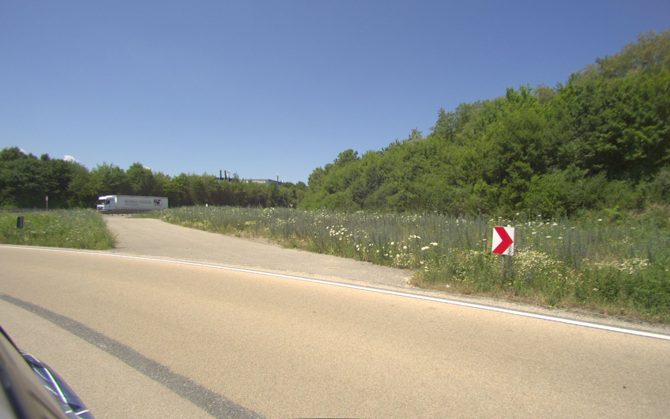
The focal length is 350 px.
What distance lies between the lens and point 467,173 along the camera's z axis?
114ft

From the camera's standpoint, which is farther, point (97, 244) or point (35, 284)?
point (97, 244)

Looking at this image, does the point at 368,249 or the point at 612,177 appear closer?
the point at 368,249

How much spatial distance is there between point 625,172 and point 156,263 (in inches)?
1229

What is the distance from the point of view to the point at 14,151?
78221 mm

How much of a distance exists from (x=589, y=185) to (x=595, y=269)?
24.4 meters

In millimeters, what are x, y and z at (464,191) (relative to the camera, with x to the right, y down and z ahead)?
(13194, -1572, 34130)

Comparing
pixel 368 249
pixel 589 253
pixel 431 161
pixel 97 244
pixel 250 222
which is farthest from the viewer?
pixel 431 161

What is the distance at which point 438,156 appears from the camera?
41.9m

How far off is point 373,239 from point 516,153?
24193 mm

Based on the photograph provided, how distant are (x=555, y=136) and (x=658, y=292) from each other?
28.4 meters

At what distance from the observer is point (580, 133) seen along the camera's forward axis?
28.0 metres

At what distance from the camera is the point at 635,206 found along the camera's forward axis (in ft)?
76.8

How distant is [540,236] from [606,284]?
7.95m

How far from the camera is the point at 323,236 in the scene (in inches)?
477

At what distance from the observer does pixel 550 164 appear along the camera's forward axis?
29.3 metres

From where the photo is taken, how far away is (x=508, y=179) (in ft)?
96.7

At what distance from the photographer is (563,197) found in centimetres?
2605

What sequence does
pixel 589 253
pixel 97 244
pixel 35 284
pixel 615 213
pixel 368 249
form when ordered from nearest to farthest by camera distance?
pixel 589 253, pixel 35 284, pixel 368 249, pixel 97 244, pixel 615 213

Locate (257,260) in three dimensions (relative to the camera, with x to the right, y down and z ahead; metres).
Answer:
(-2.10, 1.47, 10.16)

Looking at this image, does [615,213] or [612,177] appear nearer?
[615,213]

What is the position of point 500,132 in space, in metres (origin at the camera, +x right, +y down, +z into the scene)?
(14.65, -6.30, 29.90)

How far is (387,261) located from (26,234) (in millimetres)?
15679
